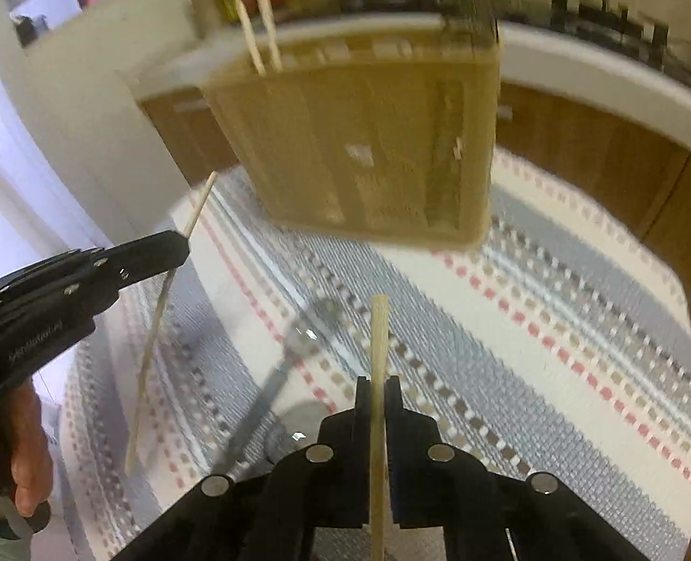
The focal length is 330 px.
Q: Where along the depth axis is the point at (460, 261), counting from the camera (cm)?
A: 22.6 centimetres
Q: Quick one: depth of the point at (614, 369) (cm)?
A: 15.3 centimetres
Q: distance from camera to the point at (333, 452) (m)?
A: 0.076 metres
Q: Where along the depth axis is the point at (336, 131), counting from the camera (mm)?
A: 179 millimetres
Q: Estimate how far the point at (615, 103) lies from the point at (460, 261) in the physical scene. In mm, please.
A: 256 millimetres
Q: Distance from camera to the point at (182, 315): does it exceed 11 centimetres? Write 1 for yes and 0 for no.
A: 1
